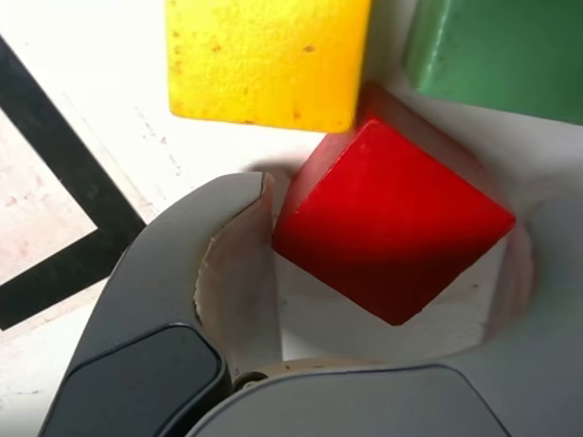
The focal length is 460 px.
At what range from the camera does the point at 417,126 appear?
0.377ft

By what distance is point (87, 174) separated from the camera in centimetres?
15.5

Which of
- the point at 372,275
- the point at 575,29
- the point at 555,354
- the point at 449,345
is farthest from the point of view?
the point at 449,345

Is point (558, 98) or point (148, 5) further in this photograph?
point (148, 5)

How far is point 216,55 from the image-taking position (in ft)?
0.311

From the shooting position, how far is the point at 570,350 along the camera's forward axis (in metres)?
0.063

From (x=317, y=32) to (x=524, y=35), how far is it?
38mm

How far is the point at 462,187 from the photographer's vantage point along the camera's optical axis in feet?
0.324

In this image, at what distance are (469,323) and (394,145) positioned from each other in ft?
0.305

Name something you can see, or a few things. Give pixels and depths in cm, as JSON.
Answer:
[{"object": "yellow cube", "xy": [266, 27], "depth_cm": 9.1}, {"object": "red cube", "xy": [390, 221], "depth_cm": 10.4}, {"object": "green cube", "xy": [535, 27], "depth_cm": 8.4}]

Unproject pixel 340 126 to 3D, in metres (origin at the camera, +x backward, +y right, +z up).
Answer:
(-0.099, 0.010, 0.020)

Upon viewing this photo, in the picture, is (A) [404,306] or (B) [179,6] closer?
(B) [179,6]

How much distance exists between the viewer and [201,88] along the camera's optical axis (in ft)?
0.322

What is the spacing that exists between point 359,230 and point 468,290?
0.229 feet

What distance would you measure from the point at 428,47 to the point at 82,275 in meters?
0.149

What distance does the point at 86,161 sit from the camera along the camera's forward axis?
152 millimetres

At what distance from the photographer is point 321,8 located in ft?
0.291

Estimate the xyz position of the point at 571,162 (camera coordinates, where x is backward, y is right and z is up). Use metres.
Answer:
(-0.133, 0.079, 0.016)
